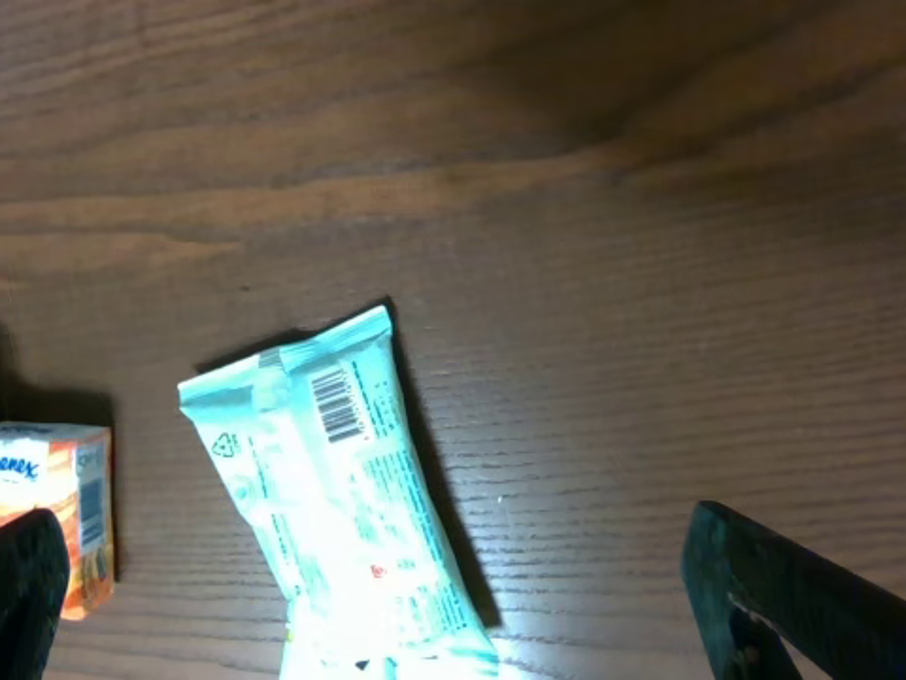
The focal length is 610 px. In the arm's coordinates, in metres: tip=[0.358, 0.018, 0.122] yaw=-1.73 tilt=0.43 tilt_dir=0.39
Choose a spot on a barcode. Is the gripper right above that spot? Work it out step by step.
Barcode: at (329, 386)
Where the gripper would land: (450, 411)
Offset right in the picture ≈ -0.040 m
Offset up in the picture ≈ 0.010 m
Picture right, in the arm's axes = (cos(yaw), sin(yaw)) = (cos(-1.73), sin(-1.73)) = (-0.159, -0.987)
Picture up, in the arm's axes = (-sin(yaw), cos(yaw)) = (0.987, -0.159)
Move = offset right × picture right + offset up × picture up = -0.040 × (-0.159, -0.987) + 0.010 × (0.987, -0.159) = (0.016, 0.038) m
New position = tip + move = (0.358, 0.018) + (0.016, 0.038) = (0.374, 0.056) m
Length of the move = √(0.016² + 0.038²) = 0.041 m
Lined up (within 0.02 m)? 0.041 ≥ 0.02, so no
